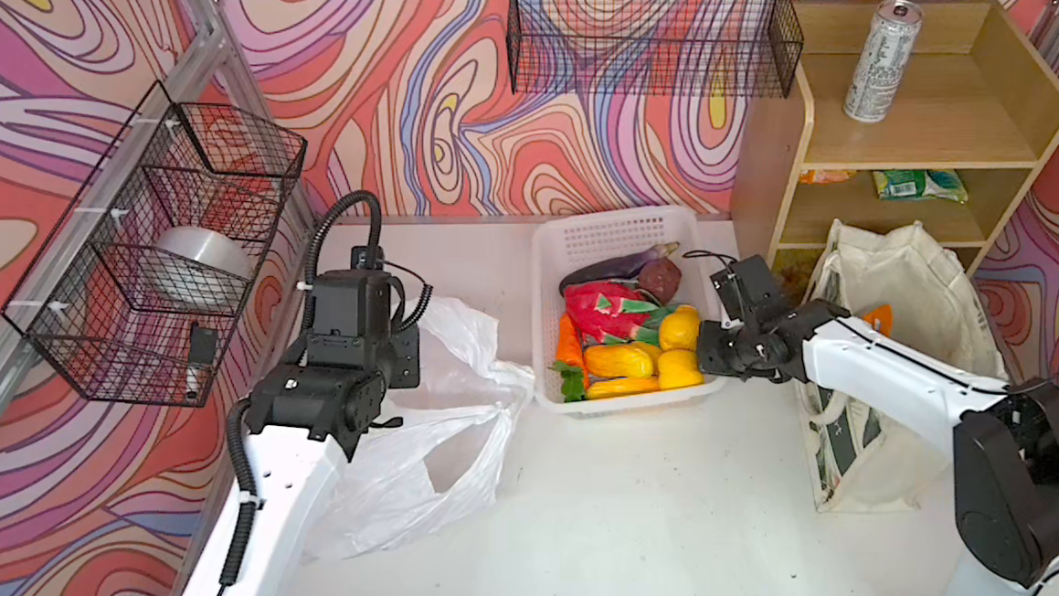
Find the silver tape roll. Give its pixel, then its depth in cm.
(211, 246), 74.9 cm
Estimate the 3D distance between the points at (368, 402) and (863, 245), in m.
0.656
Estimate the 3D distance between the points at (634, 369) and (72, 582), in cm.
67.3
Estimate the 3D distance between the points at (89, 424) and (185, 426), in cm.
16.3
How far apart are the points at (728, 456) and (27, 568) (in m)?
0.795
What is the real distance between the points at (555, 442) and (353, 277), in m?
0.455
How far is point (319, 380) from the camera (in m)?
0.515
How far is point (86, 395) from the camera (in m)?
0.688
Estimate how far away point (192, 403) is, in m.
0.704
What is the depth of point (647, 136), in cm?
116.4
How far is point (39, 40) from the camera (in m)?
0.674
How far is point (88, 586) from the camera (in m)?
0.729
